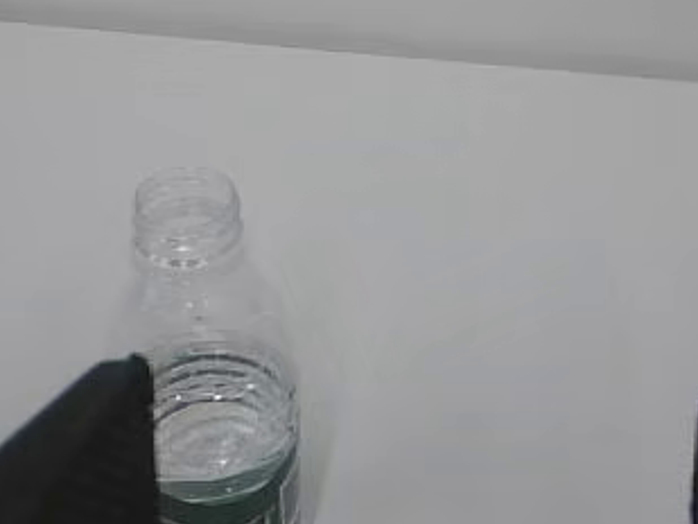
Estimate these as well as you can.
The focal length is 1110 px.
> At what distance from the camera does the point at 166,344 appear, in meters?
~0.328 m
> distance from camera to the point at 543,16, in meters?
~0.654 m
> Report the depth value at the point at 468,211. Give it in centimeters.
~55.8 cm
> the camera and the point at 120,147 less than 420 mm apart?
No
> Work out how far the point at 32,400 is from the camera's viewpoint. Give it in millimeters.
~472 mm
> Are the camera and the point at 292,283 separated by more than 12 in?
Yes
